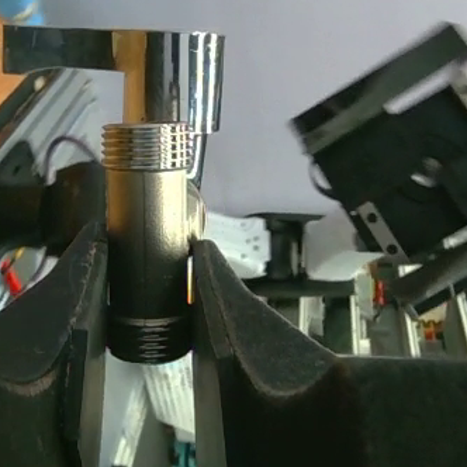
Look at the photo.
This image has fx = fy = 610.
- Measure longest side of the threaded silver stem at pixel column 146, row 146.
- 1.8 centimeters
